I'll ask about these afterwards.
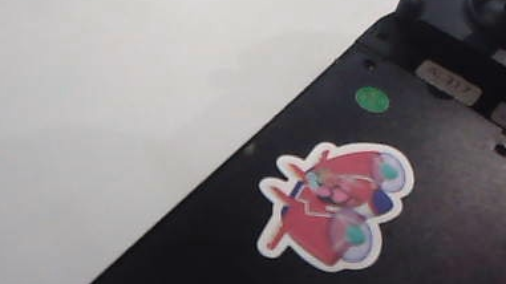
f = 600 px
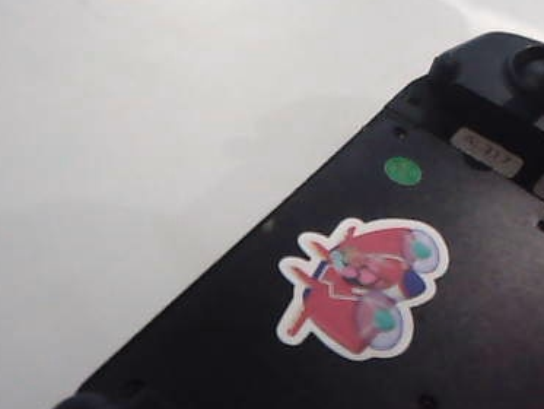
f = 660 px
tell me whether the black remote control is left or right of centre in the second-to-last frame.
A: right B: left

A: right

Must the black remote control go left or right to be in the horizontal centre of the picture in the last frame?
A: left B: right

A: left

